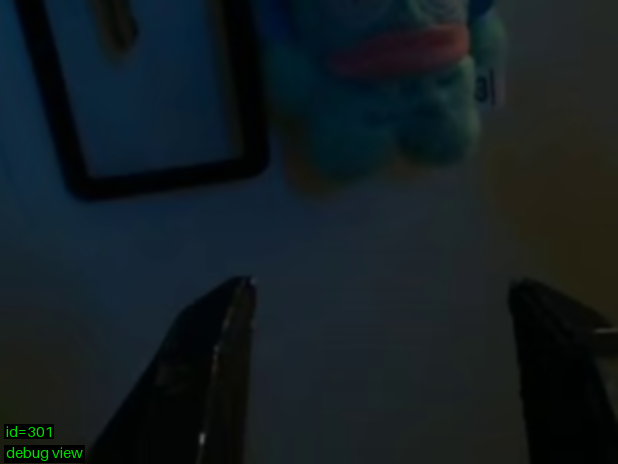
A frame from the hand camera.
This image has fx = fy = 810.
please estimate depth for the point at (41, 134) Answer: 25 centimeters
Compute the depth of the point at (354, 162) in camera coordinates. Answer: 26 centimeters
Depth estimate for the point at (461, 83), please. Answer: 26 centimeters
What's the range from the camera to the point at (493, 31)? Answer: 27 centimeters
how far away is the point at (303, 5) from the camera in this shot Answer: 24 centimeters
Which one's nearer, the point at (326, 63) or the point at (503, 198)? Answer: The point at (326, 63)
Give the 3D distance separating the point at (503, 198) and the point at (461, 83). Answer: 9 centimeters
